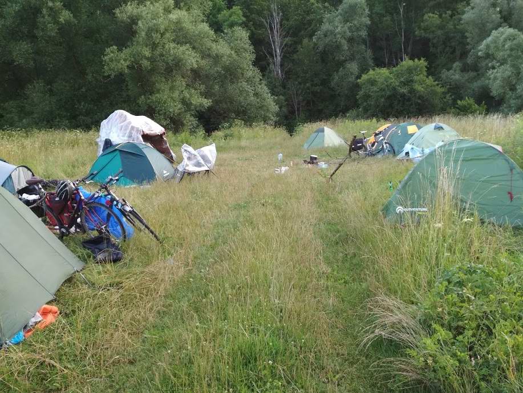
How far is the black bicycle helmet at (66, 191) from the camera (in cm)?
472.7
